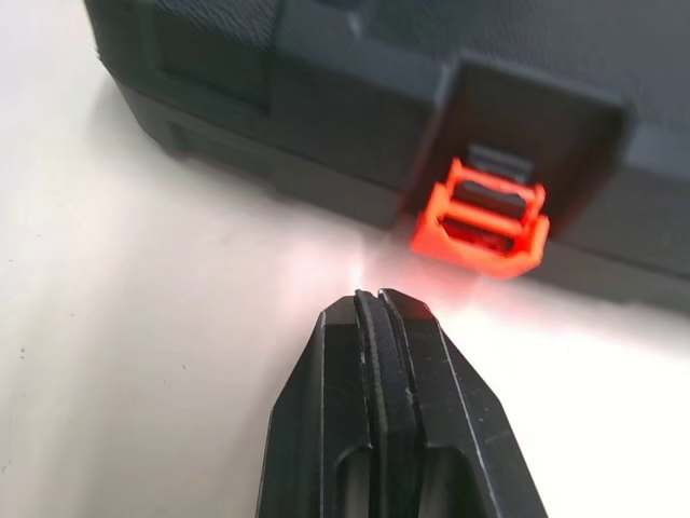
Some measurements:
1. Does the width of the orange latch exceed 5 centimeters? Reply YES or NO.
NO.
